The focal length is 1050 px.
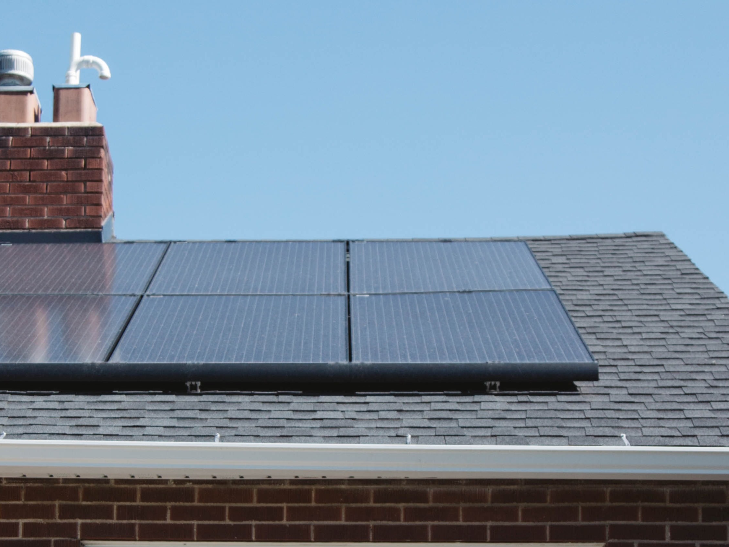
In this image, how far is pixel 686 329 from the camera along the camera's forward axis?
694cm

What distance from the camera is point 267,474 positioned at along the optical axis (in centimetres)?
527

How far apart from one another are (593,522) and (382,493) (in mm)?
1104

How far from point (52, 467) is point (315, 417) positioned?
139 centimetres

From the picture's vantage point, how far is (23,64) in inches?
357

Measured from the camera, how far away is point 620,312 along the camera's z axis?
729 centimetres

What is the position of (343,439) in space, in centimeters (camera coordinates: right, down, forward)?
(-11, 86, 542)

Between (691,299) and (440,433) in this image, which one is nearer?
(440,433)

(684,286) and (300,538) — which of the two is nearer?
(300,538)

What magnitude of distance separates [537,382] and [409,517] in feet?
3.56

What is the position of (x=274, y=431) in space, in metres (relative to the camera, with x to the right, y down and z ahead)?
(-0.47, 0.83, 5.48)

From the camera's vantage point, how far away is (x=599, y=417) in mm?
5697

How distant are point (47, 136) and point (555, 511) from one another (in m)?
5.42

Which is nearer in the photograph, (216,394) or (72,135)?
(216,394)

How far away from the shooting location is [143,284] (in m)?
7.08

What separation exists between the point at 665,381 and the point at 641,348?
50 centimetres

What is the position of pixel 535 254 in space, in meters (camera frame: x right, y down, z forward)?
(1.39, -0.16, 8.65)

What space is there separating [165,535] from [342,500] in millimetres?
952

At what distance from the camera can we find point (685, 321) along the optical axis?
708cm

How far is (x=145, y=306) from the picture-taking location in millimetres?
6668

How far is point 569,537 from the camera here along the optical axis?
549 cm
